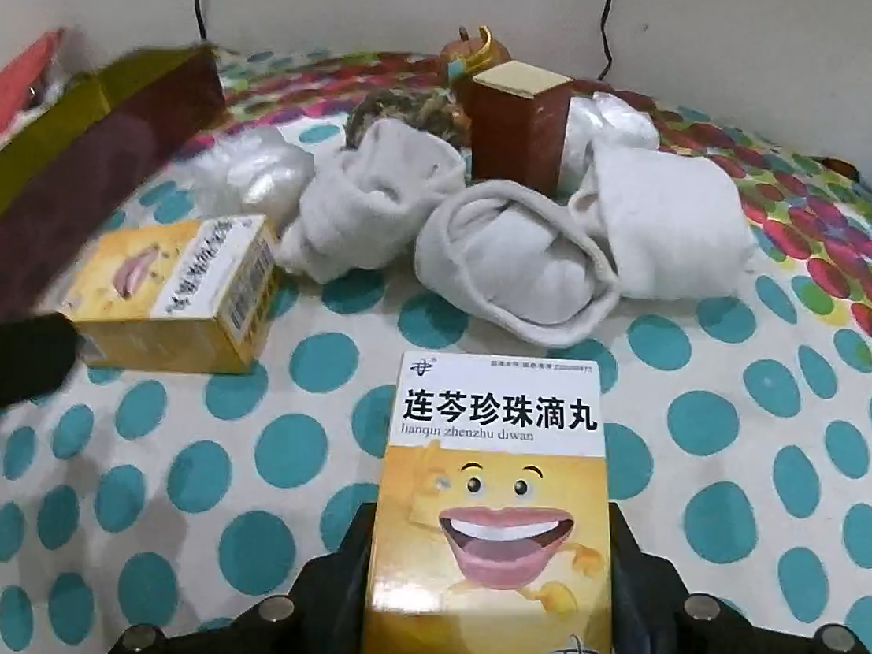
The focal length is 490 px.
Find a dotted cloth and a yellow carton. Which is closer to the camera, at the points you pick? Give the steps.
Dotted cloth: pixel (807, 447), depth ≈ 14.6 cm
Yellow carton: pixel (488, 611), depth ≈ 9.1 cm
Comparison: 9.1 < 14.6
Closer: yellow carton
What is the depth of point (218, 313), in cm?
13.1
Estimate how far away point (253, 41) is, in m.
0.335
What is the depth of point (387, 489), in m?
0.103
